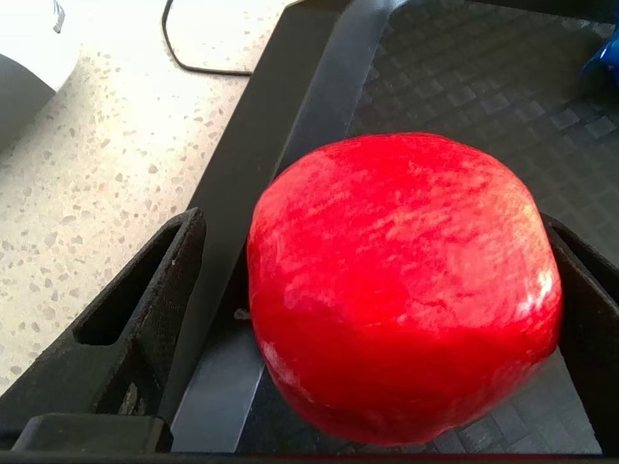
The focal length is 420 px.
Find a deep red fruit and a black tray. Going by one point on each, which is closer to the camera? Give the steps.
Deep red fruit: at (402, 283), depth ≈ 8.0 cm
Black tray: at (593, 155), depth ≈ 17.3 cm
Depths: 8.0 < 17.3
Answer: deep red fruit
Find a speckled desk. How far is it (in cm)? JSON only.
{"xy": [58, 212], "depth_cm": 18.6}
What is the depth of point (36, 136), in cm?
19.9
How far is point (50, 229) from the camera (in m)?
0.183
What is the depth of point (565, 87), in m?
0.187
